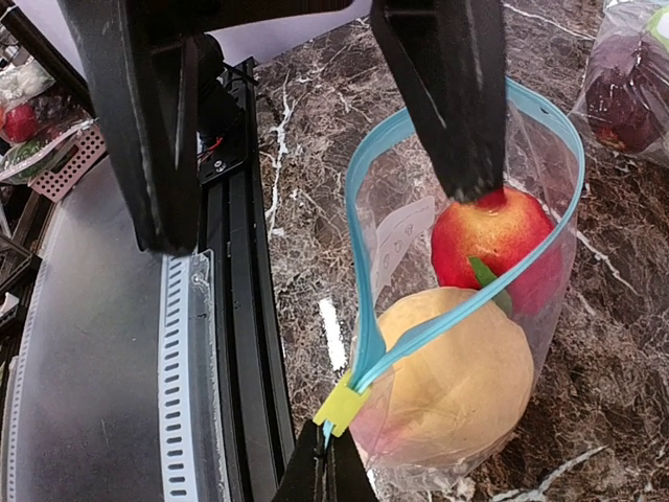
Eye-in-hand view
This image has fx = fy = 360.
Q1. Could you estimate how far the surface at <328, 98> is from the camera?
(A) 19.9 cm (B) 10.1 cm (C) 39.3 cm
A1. C

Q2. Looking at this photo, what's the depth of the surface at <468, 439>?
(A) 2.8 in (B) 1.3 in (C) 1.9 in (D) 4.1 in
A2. D

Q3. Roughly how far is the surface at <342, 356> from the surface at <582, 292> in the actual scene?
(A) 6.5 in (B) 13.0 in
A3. A

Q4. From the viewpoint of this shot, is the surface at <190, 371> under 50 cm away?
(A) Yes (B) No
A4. A

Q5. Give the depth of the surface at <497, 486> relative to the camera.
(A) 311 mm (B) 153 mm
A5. B

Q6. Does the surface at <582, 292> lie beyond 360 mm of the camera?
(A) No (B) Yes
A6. A

